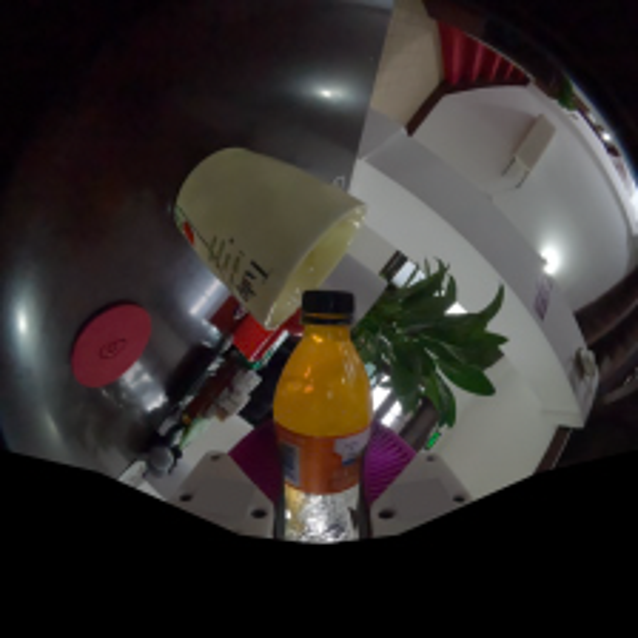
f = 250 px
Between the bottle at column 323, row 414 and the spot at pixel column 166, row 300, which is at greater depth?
spot at pixel column 166, row 300
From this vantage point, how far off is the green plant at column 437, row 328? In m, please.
0.491
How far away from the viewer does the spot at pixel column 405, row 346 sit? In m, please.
0.485
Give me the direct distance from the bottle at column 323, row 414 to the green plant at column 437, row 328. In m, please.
0.461
